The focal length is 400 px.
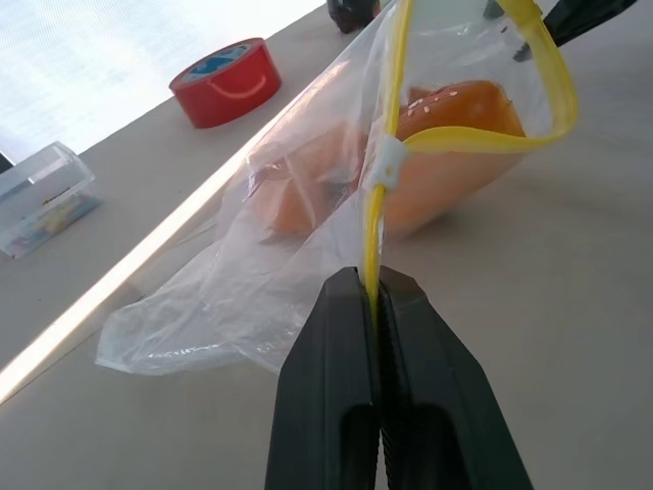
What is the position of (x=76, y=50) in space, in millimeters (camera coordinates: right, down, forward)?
(-410, -323, 654)

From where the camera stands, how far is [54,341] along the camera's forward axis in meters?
0.24

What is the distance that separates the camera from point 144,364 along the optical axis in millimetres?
187

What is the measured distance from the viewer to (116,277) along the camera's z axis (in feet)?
0.88

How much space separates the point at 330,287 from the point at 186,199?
0.862 feet

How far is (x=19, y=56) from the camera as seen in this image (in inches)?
24.51

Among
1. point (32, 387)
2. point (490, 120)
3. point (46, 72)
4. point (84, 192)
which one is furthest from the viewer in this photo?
point (46, 72)

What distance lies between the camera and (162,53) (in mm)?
723

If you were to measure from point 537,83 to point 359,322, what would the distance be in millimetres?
152

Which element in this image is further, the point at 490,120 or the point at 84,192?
the point at 84,192

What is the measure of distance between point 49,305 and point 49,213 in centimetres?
11.9

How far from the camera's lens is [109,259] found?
0.29m

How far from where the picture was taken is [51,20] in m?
0.62

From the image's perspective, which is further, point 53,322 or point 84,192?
point 84,192

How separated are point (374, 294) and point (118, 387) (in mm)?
161

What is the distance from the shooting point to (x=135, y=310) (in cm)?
22.4

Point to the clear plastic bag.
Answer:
[256,277]

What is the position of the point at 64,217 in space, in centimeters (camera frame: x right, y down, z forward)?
(-23.5, -2.6, 35.9)
